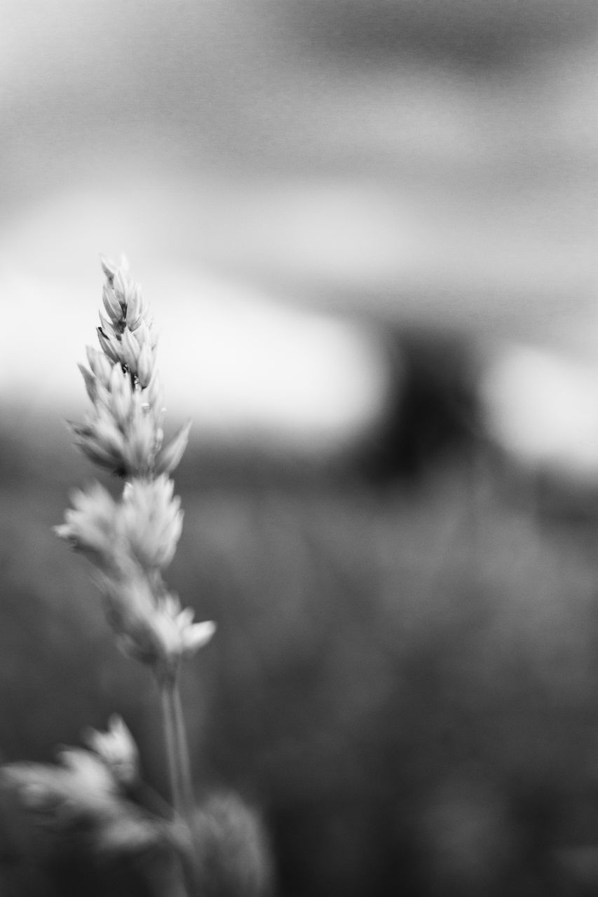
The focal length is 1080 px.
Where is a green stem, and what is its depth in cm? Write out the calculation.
Pixel: (183, 757)
Endpoints: (176, 687), (191, 823)
Apparent span = sqrt((191 - 176)^2 + (823 - 687)^2) = 137 px
Actual span: about 1.8 cm
Depth = focal length * actual span / apparent span = 1080 * 1.8 / 137 = 14.2 cm
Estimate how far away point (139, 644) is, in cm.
14.0
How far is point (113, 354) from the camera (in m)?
0.14
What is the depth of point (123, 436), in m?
0.14
